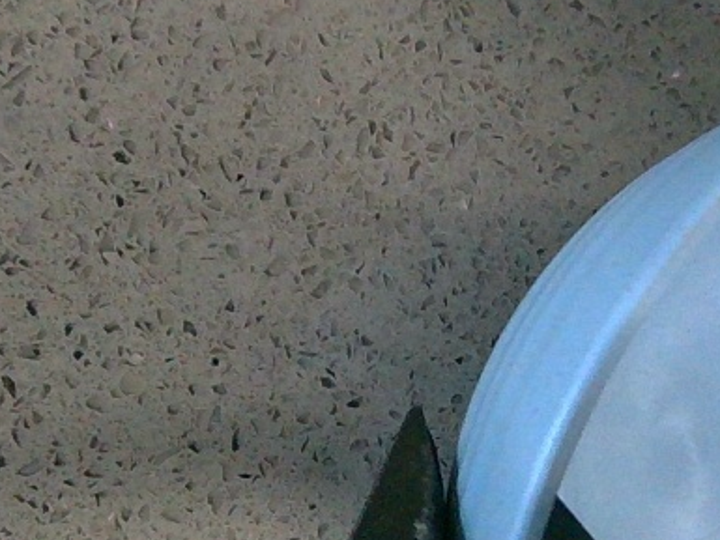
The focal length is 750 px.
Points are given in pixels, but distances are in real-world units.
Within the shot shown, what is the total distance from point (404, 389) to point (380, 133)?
0.162 ft

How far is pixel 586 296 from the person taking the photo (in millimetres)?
74

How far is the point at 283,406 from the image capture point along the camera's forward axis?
5.37 inches

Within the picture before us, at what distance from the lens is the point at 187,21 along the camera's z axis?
136 mm

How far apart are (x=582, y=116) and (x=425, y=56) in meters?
0.036

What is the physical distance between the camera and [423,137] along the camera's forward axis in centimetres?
14.7

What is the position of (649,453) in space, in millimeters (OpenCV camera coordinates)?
(52, 33, 131)

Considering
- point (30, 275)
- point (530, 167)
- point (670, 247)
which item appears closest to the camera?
point (670, 247)

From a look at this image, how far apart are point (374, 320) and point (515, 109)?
0.053 m

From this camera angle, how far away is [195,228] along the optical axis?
0.134 meters

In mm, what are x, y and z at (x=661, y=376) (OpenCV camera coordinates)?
(53, 19, 129)

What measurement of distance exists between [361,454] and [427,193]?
0.052m

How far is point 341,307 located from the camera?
14.0 centimetres

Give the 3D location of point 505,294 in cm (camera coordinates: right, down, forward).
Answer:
(2.9, 0.5, 14.9)

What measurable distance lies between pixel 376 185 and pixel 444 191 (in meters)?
0.014

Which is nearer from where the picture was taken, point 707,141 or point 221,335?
point 707,141

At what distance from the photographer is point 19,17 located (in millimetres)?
128

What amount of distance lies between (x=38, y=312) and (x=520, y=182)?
9.4 cm

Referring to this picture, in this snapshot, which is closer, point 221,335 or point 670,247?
point 670,247

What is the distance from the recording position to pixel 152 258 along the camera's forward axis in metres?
0.132

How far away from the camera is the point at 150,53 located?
0.134 m

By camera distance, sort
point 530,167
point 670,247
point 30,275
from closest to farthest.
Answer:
1. point 670,247
2. point 30,275
3. point 530,167

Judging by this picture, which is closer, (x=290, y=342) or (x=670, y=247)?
(x=670, y=247)
